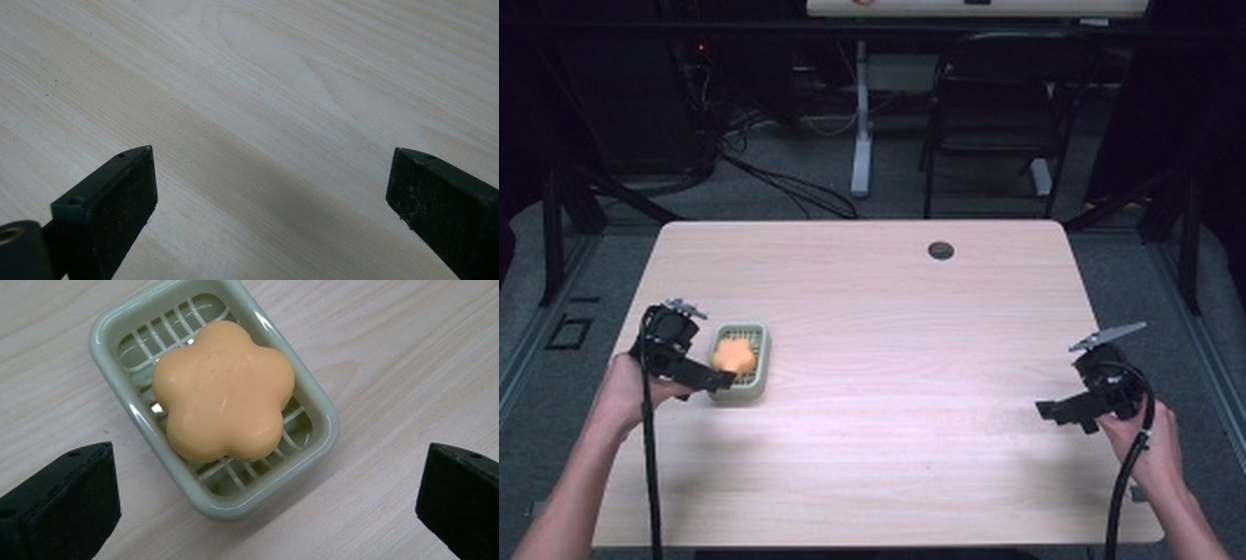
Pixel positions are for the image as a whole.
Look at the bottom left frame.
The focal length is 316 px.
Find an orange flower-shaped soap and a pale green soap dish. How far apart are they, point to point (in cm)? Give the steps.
Orange flower-shaped soap: pixel (222, 391), depth ≈ 13.3 cm
Pale green soap dish: pixel (318, 418), depth ≈ 15.5 cm
Offset in the image plane ≈ 4.6 cm
Depth offset = 15.5 − 13.3 = 2.2 cm
Total distance = √(offset in the image plane² + depth offset²) = √(4.6² + 2.2²) = 5.1 cm
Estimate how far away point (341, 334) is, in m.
0.20
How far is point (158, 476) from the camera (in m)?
0.17
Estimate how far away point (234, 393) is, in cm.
13.3
